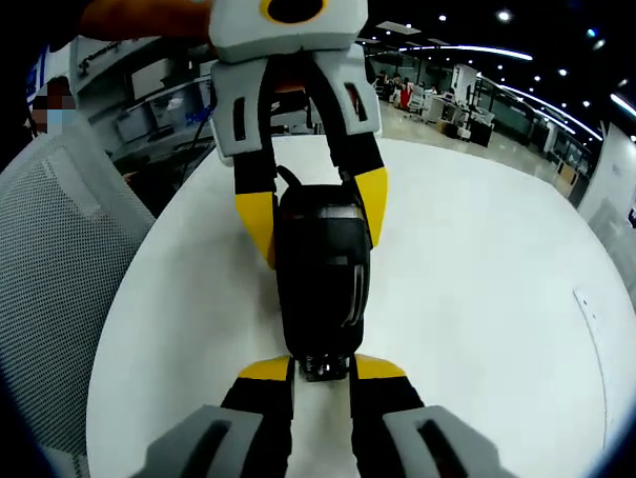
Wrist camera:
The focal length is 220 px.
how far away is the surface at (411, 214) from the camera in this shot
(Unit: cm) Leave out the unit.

24.4

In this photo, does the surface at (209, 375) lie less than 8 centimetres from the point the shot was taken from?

no

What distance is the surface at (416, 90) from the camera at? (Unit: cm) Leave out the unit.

385.2

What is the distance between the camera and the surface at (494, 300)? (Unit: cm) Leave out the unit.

15.4

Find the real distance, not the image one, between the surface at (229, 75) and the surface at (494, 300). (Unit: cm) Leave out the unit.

26.9

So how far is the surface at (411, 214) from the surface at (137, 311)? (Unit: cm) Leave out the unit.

30.3

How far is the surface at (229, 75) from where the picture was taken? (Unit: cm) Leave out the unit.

9.3

